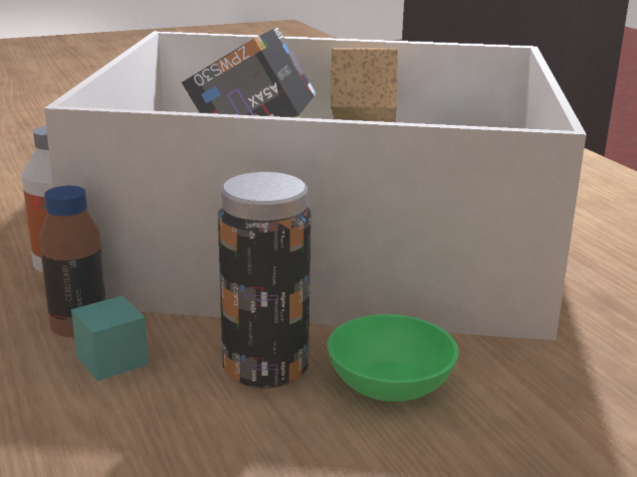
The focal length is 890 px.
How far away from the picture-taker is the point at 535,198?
655mm

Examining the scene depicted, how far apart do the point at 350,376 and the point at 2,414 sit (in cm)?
23.7

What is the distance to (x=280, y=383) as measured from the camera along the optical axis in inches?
24.64

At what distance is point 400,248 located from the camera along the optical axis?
0.683 meters

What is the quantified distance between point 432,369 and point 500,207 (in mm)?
131

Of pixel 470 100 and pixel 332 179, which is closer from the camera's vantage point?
pixel 332 179

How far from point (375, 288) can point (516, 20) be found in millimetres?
1841

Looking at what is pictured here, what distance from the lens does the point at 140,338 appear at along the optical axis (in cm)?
64.6

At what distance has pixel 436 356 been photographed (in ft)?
2.122

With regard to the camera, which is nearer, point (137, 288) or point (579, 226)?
point (137, 288)

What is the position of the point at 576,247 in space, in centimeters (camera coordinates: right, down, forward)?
(25.2, 0.9, 86.3)

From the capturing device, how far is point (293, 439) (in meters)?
0.579

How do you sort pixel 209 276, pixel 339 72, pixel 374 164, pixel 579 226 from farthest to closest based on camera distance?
pixel 579 226, pixel 339 72, pixel 209 276, pixel 374 164

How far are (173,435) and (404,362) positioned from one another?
181 mm

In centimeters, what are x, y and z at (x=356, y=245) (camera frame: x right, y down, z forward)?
(3.0, 0.6, 68.6)

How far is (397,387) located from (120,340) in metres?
0.202

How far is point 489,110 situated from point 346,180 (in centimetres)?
32.0

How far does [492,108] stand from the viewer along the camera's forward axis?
92.7 centimetres

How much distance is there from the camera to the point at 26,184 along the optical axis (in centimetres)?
76.4

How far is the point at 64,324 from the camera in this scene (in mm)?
687

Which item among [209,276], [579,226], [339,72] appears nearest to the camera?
[209,276]

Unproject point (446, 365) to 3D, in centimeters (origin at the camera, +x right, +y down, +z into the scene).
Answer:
(9.1, 9.0, 63.0)
